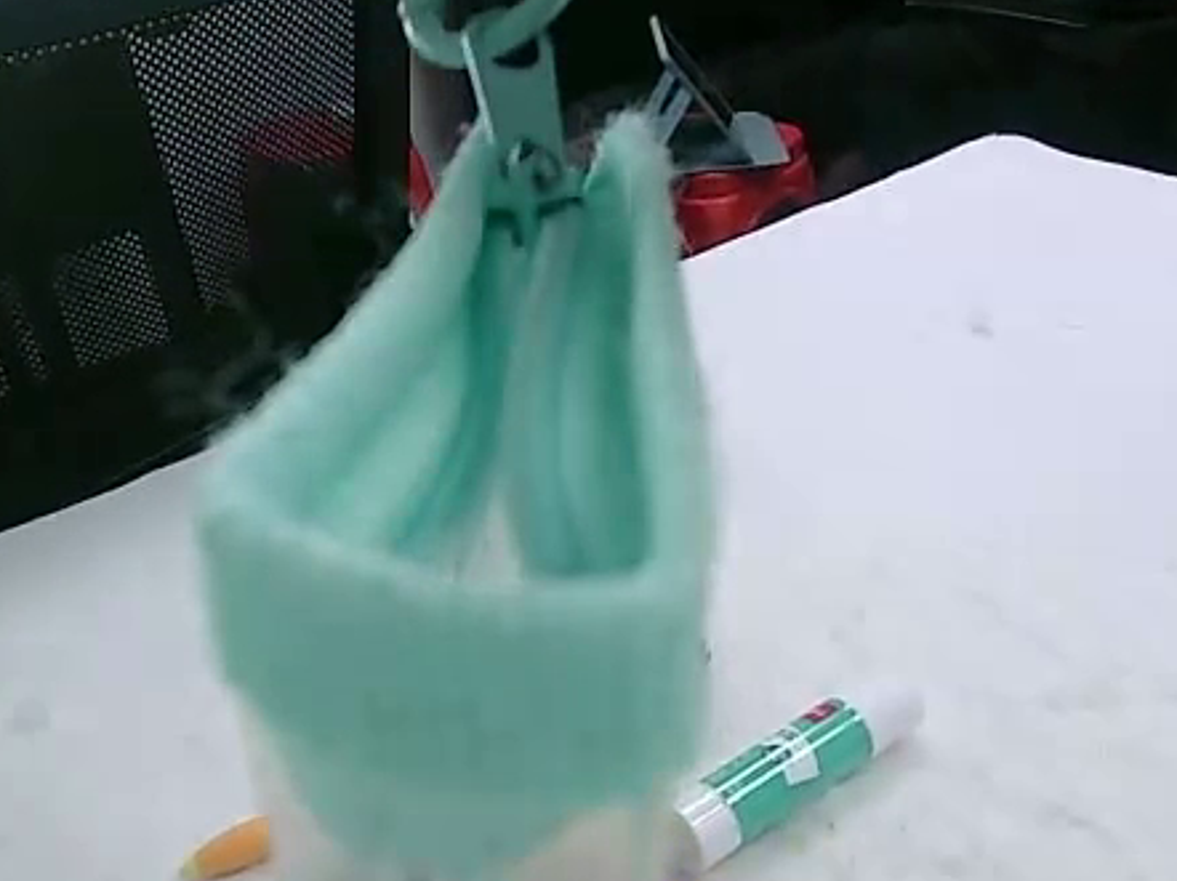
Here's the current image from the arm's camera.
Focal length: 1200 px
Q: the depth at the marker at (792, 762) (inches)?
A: ~12.1 inches.
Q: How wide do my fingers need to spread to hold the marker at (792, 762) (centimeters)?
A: ~1.9 centimeters.
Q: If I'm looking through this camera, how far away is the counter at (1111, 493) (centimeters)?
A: ~40.8 centimeters.
